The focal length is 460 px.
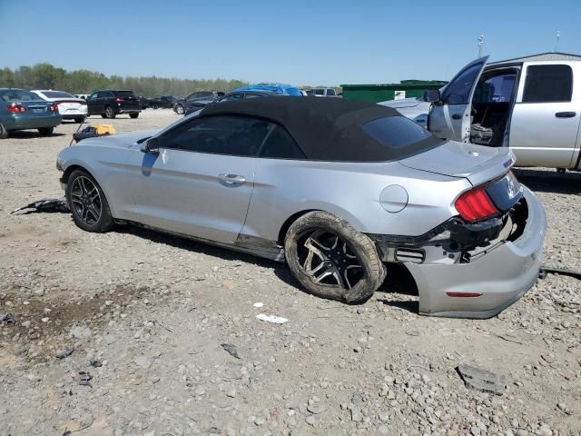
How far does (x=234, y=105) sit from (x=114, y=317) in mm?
2025

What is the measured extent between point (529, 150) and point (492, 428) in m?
5.65

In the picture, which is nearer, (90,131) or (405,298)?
(405,298)

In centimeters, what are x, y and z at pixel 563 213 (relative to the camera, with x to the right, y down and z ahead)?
(348, -5, 588)

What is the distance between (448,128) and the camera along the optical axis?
7.08 m

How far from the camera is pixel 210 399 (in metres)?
2.48

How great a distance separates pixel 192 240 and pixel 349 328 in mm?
1964

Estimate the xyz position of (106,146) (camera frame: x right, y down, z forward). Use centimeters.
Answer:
(-191, -74, 479)

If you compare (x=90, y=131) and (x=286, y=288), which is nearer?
(x=286, y=288)

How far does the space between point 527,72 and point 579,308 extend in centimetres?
479

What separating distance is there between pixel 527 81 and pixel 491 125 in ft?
3.60

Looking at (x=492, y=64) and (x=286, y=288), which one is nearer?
(x=286, y=288)

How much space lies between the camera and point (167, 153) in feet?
13.9

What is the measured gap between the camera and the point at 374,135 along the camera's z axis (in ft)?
11.6

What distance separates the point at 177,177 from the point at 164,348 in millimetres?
1694

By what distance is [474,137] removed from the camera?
7441 mm

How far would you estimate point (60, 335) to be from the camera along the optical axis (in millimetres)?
3113

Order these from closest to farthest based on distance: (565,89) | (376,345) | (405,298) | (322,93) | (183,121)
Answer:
(376,345), (405,298), (183,121), (565,89), (322,93)

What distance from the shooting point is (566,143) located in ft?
21.8

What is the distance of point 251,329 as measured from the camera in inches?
124

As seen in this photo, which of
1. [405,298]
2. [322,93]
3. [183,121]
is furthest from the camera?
[322,93]

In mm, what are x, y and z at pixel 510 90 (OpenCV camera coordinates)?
(3707, -2148, 7754)

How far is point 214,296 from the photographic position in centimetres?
362
